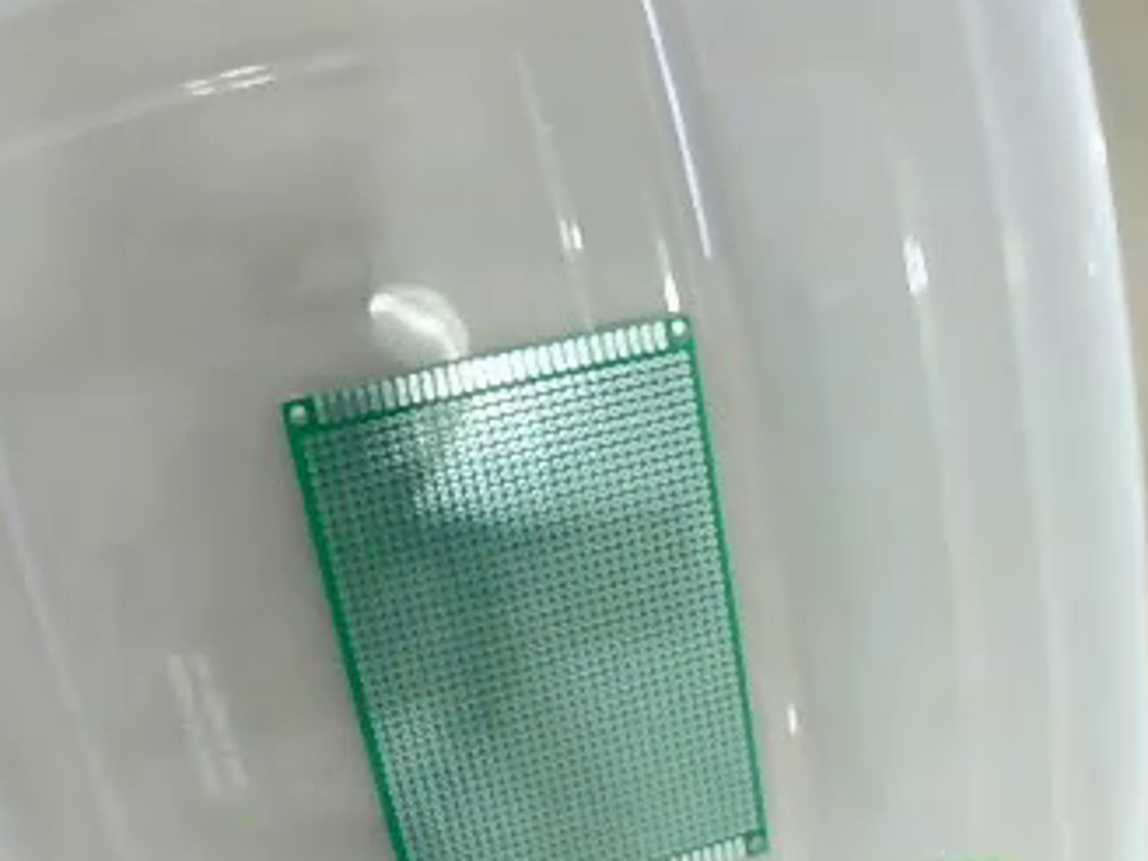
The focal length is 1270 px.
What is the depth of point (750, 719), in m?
0.269
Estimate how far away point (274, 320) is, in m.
0.231
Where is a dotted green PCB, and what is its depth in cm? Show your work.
Position in the image: (516, 516)
Endpoints: (348, 675), (729, 586)
Span in pixels = √((729 - 348)² + (675 - 586)²) = 391 px
Physical span ≈ 8.0 cm
Depth = focal length × physical span / span in pixels = 1270 × 8.0 / 391 = 26.0 cm
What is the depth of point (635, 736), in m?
0.265
